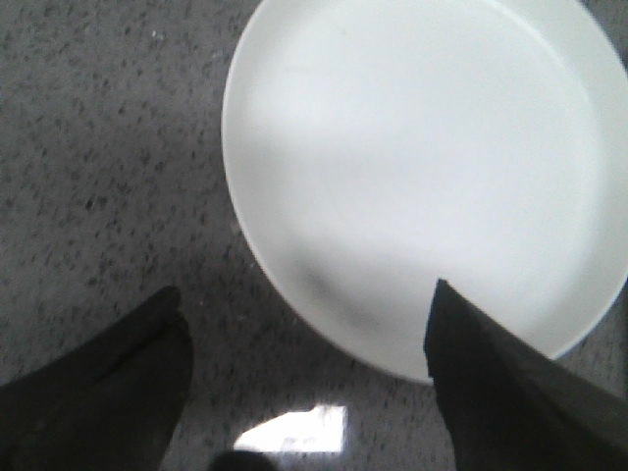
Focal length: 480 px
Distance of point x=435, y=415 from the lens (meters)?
0.196m.
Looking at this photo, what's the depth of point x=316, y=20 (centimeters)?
20.9cm.
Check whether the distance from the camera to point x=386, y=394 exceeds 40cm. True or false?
False.
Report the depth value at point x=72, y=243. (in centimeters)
18.2cm.
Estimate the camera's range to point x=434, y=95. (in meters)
0.223m.
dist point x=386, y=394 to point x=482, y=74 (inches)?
6.0in.
